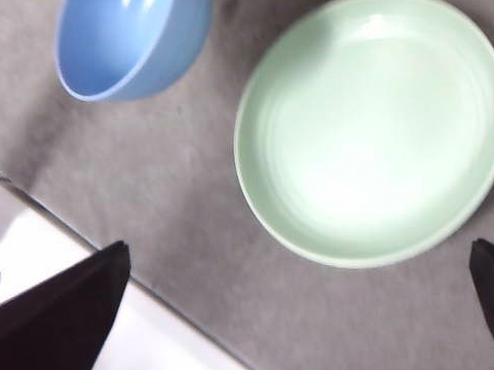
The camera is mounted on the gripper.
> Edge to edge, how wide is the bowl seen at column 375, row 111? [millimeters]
Just about 194mm.
